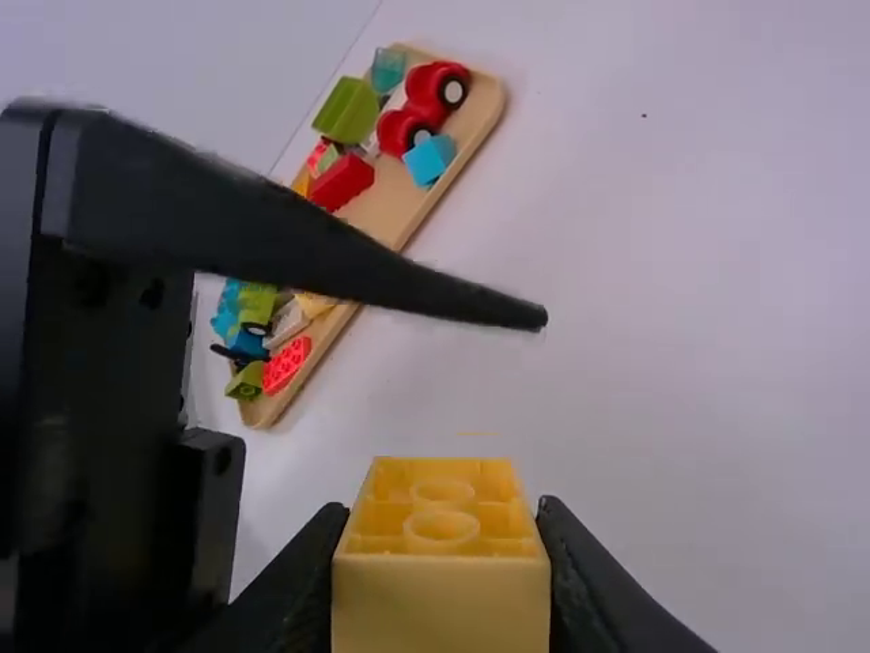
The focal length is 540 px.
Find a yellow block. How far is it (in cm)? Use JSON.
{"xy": [443, 593], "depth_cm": 7.4}
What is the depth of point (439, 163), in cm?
42.3
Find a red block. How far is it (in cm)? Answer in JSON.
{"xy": [340, 181], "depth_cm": 51.8}
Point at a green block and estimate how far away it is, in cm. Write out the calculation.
Pixel: (348, 109)
Edge pixels: (333, 140), (369, 81)
Size in the image = sqrt((369 - 333)**2 + (140 - 81)**2) = 69 px
Physical size ~ 6.7 cm
Distance from the camera = focal length * physical size / size in the image = 540 * 6.7 / 69 = 52.4 cm
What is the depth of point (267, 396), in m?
0.498
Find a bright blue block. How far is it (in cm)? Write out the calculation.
Pixel: (428, 159)
Edge pixels: (412, 176), (451, 137)
Size in the image = sqrt((451 - 412)**2 + (176 - 137)**2) = 55 px
Physical size ~ 4.3 cm
Distance from the camera = focal length * physical size / size in the image = 540 * 4.3 / 55 = 42.2 cm
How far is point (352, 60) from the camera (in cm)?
69.3
